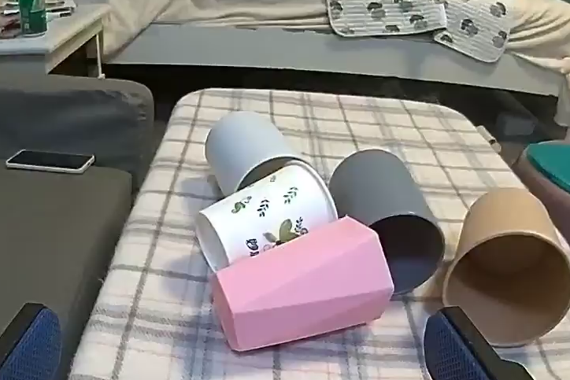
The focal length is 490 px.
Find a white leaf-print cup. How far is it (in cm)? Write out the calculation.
Pixel: (268, 217)
Edges: (200, 242), (326, 185)
Size in the image = sqrt((326 - 200)^2 + (242 - 185)^2) = 138 px
Real size: about 9.1 cm
Depth = focal length * real size / size in the image = 490 * 9.1 / 138 = 32.3 cm
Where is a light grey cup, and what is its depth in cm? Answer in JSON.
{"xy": [244, 150], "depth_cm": 36.8}
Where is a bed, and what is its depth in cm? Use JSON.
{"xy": [299, 1], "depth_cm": 145.9}
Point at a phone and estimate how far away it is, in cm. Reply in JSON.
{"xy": [49, 160], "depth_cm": 84.9}
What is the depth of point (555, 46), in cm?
143.1
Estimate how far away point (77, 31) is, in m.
1.16
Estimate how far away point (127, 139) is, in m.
0.86
